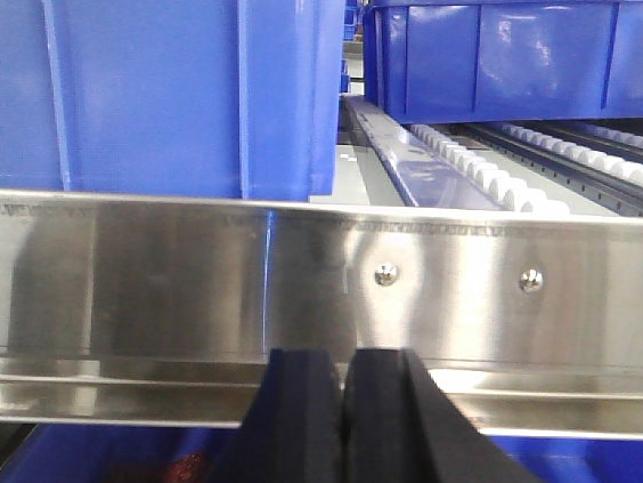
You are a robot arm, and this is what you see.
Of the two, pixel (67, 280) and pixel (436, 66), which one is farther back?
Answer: Pixel (436, 66).
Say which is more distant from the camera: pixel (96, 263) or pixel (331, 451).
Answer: Pixel (96, 263).
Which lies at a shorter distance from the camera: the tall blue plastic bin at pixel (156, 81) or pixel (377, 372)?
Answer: Pixel (377, 372).
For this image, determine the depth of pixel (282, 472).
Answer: 0.074 m.
